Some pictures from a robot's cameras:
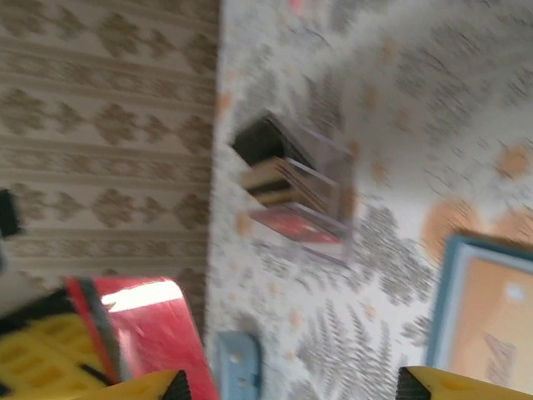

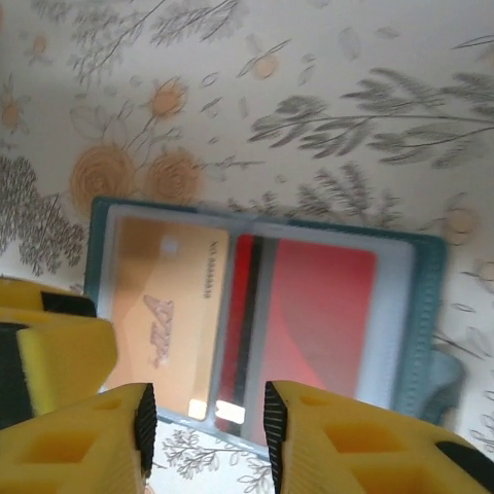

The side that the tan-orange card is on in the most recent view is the left.
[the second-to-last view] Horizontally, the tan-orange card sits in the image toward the right.
